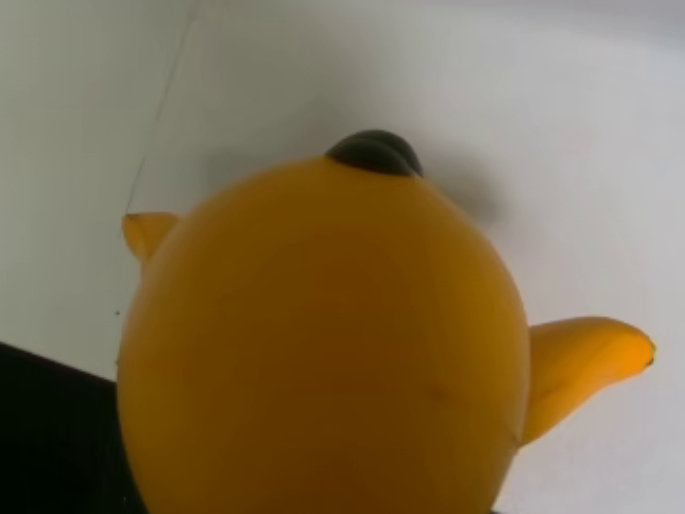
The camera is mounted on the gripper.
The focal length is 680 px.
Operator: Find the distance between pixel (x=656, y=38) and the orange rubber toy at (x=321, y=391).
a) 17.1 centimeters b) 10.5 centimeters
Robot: a) 17.1 centimeters
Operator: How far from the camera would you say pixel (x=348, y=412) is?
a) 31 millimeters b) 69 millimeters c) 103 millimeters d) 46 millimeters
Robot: b) 69 millimeters
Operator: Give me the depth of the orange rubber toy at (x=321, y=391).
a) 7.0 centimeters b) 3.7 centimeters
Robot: a) 7.0 centimeters
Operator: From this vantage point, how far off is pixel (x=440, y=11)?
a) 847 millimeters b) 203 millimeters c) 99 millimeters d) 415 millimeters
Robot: b) 203 millimeters
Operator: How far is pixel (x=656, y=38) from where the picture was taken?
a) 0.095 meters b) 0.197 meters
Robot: b) 0.197 meters
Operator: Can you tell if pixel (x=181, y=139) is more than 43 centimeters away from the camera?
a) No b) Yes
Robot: a) No
